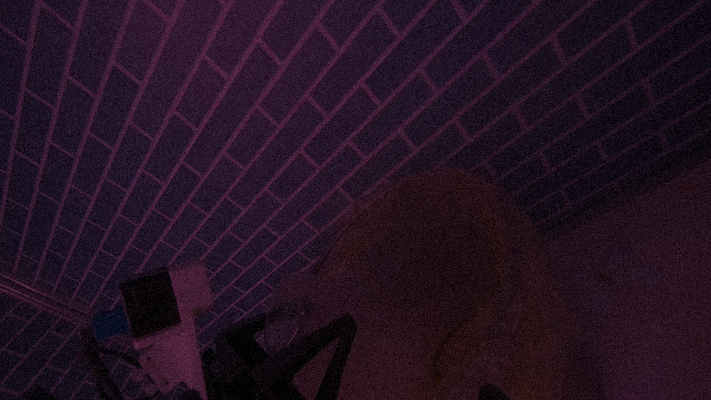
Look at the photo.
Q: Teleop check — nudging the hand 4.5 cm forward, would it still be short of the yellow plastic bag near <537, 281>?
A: Yep
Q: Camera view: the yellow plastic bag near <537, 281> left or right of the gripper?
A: Right
